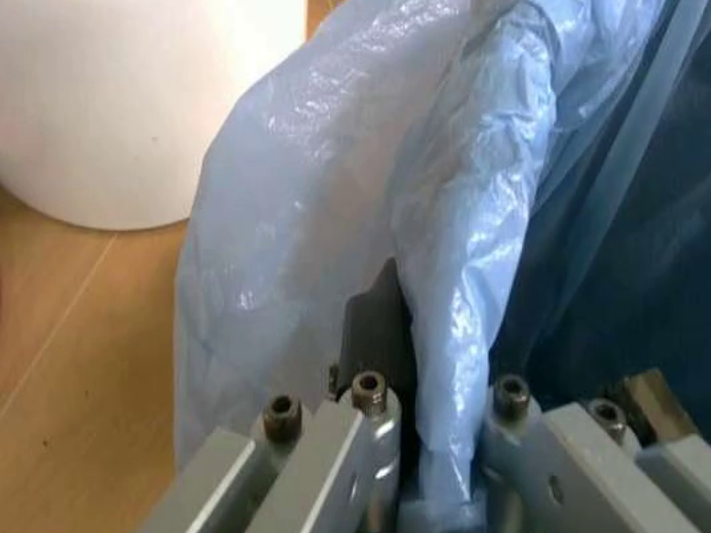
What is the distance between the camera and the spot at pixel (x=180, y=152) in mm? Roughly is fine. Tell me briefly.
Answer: The spot at pixel (x=180, y=152) sits about 353mm away.
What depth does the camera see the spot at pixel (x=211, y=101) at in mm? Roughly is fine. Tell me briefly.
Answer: About 335mm from the camera.
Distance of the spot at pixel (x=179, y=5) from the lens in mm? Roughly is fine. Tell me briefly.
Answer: Somewhere near 271mm.
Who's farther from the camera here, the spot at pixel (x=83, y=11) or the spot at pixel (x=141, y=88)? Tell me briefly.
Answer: The spot at pixel (x=141, y=88) is the farther one.
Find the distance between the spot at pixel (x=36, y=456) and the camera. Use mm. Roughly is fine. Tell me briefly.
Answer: 351mm or so.
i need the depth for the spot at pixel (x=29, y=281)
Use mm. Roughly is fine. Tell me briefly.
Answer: Maybe 394mm.
